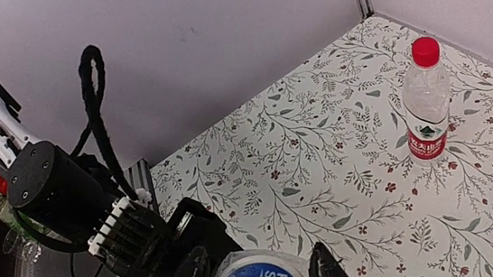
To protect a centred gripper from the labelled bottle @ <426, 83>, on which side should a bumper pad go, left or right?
right
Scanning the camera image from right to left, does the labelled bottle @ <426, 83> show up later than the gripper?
no
